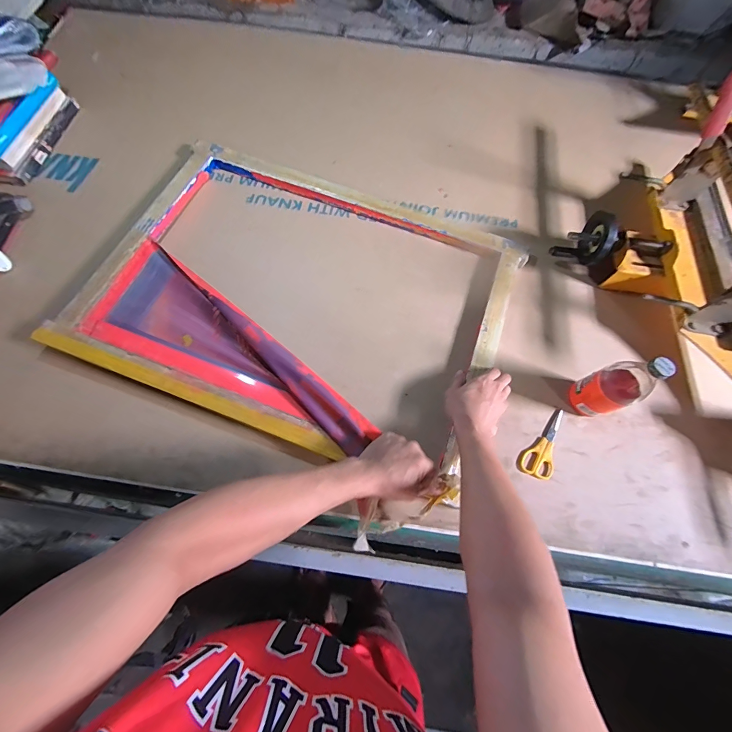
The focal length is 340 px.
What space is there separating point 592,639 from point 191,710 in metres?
2.330

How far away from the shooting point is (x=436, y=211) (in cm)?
74.8

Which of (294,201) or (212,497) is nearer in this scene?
(212,497)

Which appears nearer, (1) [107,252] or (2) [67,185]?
(1) [107,252]

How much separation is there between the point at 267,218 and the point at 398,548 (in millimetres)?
706

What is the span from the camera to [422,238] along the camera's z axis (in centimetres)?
71.7

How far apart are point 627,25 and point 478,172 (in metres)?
1.353

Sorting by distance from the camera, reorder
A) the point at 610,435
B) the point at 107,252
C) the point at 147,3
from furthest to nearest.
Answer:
the point at 147,3 → the point at 107,252 → the point at 610,435

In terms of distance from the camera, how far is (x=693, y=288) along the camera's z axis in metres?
0.631

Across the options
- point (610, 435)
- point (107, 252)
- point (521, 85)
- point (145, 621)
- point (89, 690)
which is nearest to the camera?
point (89, 690)

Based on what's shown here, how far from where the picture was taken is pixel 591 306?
67.4 centimetres

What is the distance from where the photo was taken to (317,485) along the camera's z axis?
0.411 m

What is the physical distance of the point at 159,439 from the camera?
1.836ft

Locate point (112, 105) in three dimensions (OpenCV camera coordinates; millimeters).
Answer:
(-694, -711, 921)

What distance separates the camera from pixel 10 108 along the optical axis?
703 mm

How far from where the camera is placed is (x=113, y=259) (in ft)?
2.103

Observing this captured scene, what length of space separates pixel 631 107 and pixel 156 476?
4.607 ft

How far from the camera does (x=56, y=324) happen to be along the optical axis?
0.587 m

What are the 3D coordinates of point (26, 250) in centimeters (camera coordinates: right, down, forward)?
(-68.9, -23.5, 68.4)

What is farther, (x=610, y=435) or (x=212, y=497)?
(x=610, y=435)

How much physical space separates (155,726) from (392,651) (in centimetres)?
53.9

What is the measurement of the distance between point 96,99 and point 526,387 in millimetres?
1298

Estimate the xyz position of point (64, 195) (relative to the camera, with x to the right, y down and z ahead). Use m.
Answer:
(-0.672, -0.380, 0.752)
